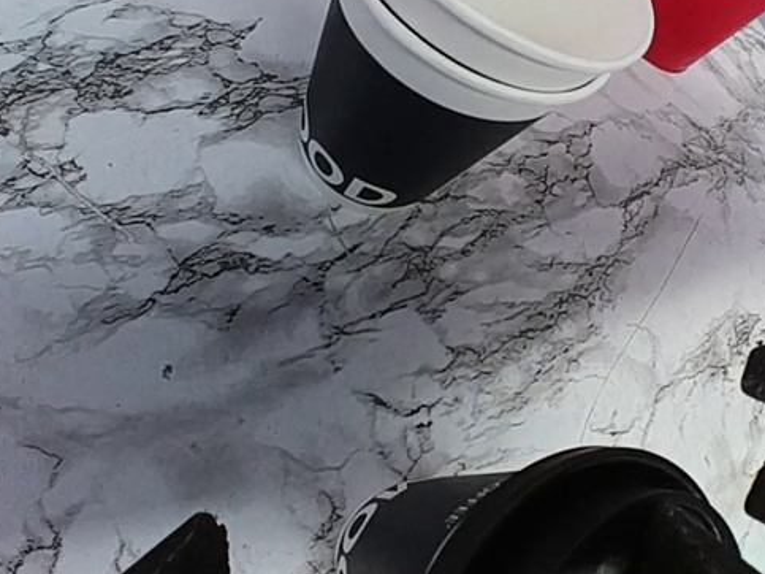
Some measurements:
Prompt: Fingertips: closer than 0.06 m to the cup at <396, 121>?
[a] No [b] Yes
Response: a

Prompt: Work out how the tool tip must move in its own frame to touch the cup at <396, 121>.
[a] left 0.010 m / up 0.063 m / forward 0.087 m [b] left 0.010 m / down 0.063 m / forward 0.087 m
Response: a

